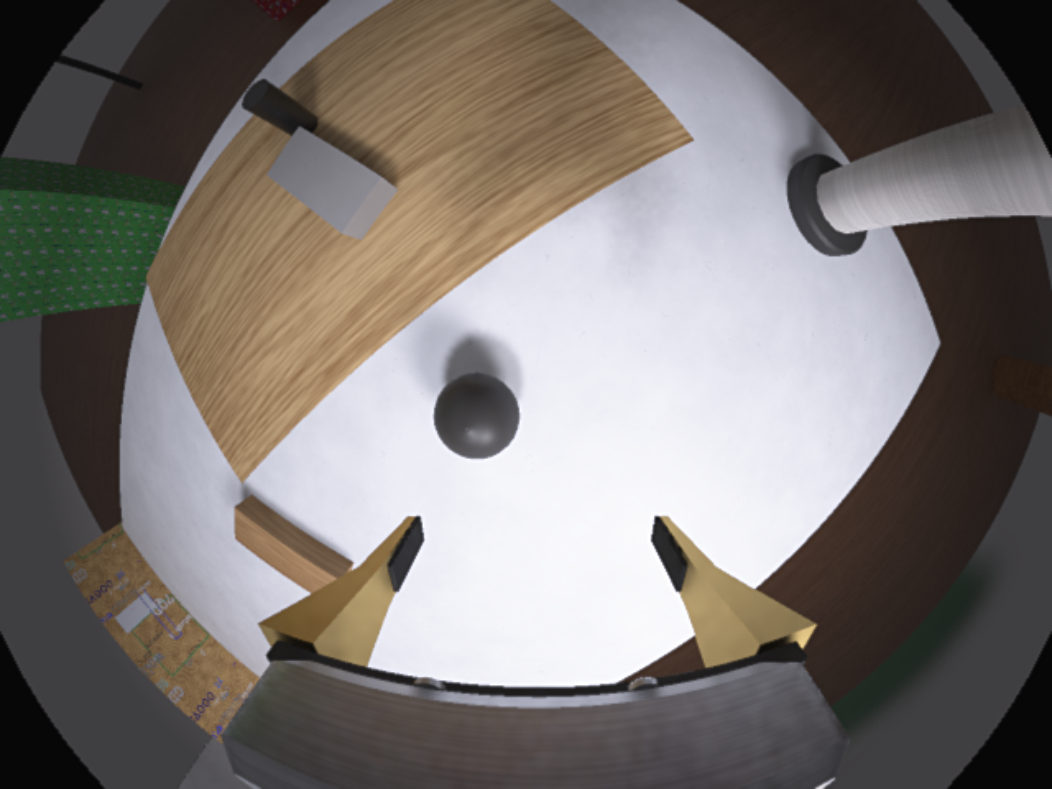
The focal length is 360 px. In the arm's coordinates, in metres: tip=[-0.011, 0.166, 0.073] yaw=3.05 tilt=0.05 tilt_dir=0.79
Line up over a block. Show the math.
Block: pixel (331, 183)
Going straight down, the gripper lands at: (543, 416)
Gap right in the image ≈ -0.148 m
Gap up in the image ≈ 0.178 m
Image right, in the arm's axes = (cos(yaw), sin(yaw)) = (cos(3.05), sin(3.05)) = (-0.996, 0.091)
Image up, in the arm's axes = (-sin(yaw), cos(yaw)) = (-0.091, -0.996)
Move = gap right × image right + gap up × image up = -0.148 × (-0.996, 0.091) + 0.178 × (-0.091, -0.996) = (0.131, -0.191) m
New position = tip + move = (-0.011, 0.166) + (0.131, -0.191) = (0.120, -0.025) m
Distance to move = √(0.131² + (-0.191)²) = 0.232 m
Lined up already (within 0.02 m)? 0.232 ≥ 0.02, so no
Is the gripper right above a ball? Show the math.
Ball: pixel (475, 416)
Going straight down, the gripper lands at: (543, 416)
Gap right in the image ≈ -0.038 m
Gap up in the image ≈ 0.016 m
Image right, in the arm's axes = (cos(yaw), sin(yaw)) = (cos(3.05), sin(3.05)) = (-0.996, 0.091)
Image up, in the arm's axes = (-sin(yaw), cos(yaw)) = (-0.091, -0.996)
Move = gap right × image right + gap up × image up = -0.038 × (-0.996, 0.091) + 0.016 × (-0.091, -0.996) = (0.036, -0.019) m
New position = tip + move = (-0.011, 0.166) + (0.036, -0.019) = (0.025, 0.147) m
Distance to move = √(0.036² + (-0.019)²) = 0.041 m
Lined up (within 0.02 m)? 0.041 ≥ 0.02, so no
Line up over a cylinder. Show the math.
Cylinder: pixel (278, 109)
Going straight down, the gripper lands at: (543, 416)
Gap right in the image ≈ -0.195 m
Gap up in the image ≈ 0.251 m
Image right, in the arm's axes = (cos(yaw), sin(yaw)) = (cos(3.05), sin(3.05)) = (-0.996, 0.091)
Image up, in the arm's axes = (-sin(yaw), cos(yaw)) = (-0.091, -0.996)
Move = gap right × image right + gap up × image up = -0.195 × (-0.996, 0.091) + 0.251 × (-0.091, -0.996) = (0.171, -0.268) m
New position = tip + move = (-0.011, 0.166) + (0.171, -0.268) = (0.160, -0.102) m
Distance to move = √(0.171² + (-0.268)²) = 0.318 m
Lined up already (within 0.02 m)? 0.318 ≥ 0.02, so no
